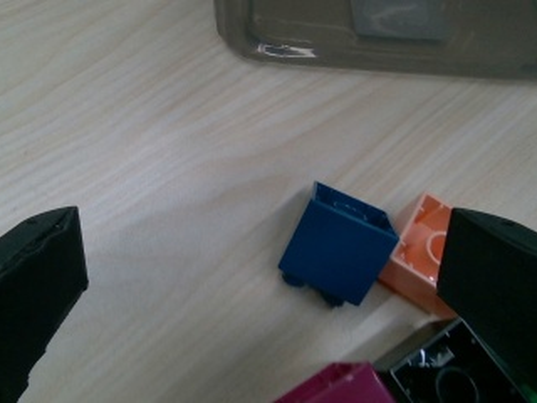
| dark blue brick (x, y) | [338, 245] |
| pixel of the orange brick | [420, 256] |
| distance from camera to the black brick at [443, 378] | 111 millimeters. |
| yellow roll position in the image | Not in the image. |
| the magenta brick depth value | 103 millimeters. |
